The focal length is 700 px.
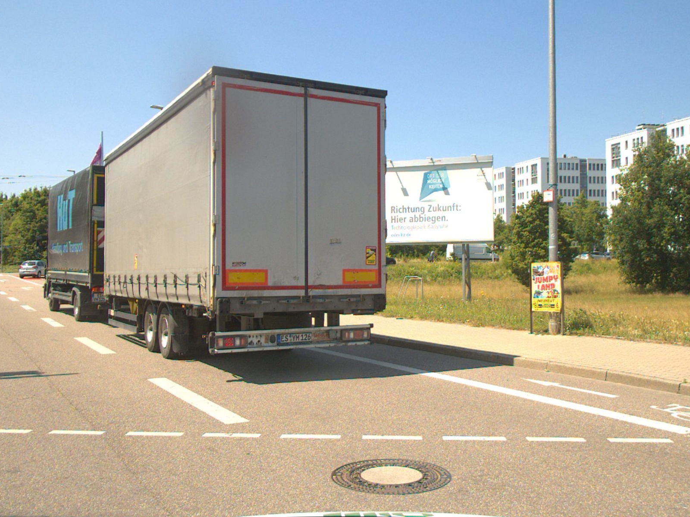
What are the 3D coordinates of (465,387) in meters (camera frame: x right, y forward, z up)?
(1.44, 8.36, -1.47)

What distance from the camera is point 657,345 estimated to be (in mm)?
10680

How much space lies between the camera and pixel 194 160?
9323 mm

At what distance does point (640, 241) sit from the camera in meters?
59.5

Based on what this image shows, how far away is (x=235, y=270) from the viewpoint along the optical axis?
827cm

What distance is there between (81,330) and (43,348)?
11.9ft

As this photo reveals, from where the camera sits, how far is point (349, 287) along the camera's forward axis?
9.05 meters

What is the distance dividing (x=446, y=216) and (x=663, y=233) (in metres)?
30.6

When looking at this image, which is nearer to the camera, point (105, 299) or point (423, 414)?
point (423, 414)

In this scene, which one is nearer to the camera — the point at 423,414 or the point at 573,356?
the point at 423,414

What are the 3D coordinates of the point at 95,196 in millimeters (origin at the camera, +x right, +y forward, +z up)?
(-5835, 16258, 1388)

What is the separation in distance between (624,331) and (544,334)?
4.53 feet

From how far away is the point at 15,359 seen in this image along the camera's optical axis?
11.3 m

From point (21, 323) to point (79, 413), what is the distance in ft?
40.5

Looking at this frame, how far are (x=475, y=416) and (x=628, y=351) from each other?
14.7 feet

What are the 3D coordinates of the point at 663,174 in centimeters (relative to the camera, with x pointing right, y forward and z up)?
(2638, 5769, 665)

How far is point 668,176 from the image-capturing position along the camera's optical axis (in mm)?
57733

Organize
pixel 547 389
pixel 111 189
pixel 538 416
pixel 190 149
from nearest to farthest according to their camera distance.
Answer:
pixel 538 416 → pixel 547 389 → pixel 190 149 → pixel 111 189

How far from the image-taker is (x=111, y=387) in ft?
28.0

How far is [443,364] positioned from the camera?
10.3 meters

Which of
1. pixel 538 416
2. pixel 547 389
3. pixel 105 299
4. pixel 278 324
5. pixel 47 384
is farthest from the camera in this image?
pixel 105 299

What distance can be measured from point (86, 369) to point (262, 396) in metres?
3.50

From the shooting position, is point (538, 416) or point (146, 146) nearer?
point (538, 416)
